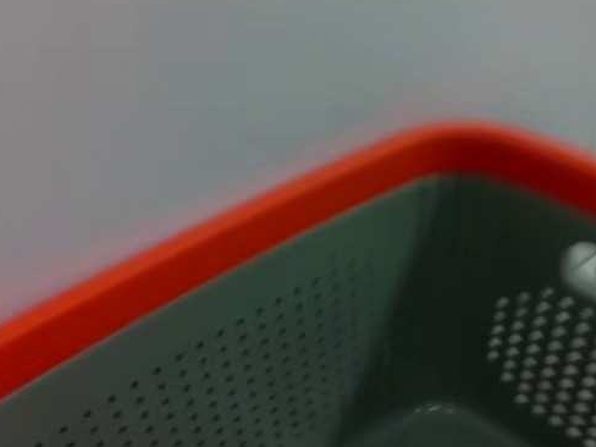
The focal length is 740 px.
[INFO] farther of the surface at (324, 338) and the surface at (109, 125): The surface at (324, 338).
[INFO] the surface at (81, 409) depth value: 28.0 centimetres.
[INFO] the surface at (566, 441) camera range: 38.3 centimetres.
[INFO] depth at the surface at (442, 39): 32.0 centimetres.
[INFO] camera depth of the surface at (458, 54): 33.1 centimetres.
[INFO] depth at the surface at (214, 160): 28.0 centimetres.
